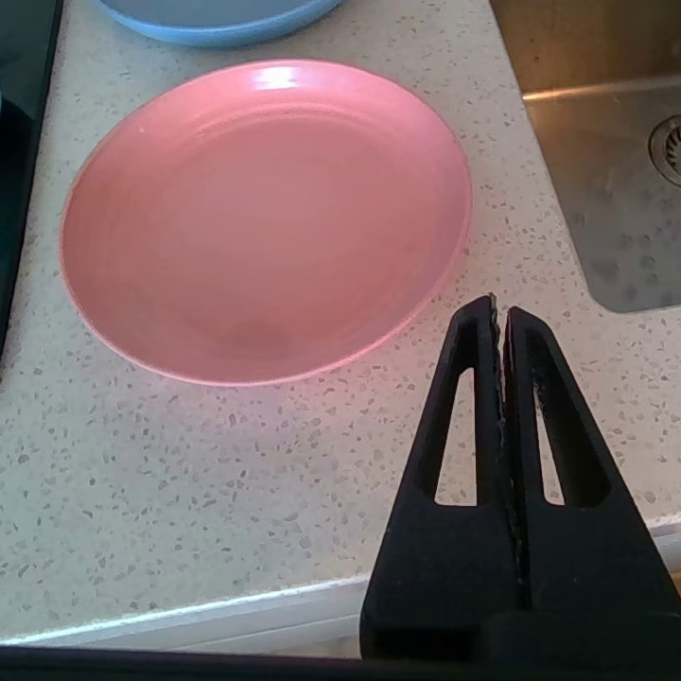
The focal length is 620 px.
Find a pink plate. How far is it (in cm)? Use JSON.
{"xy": [268, 218], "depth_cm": 34.4}
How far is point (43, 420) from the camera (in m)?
0.288
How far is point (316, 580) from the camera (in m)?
0.254
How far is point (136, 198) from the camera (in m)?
0.343
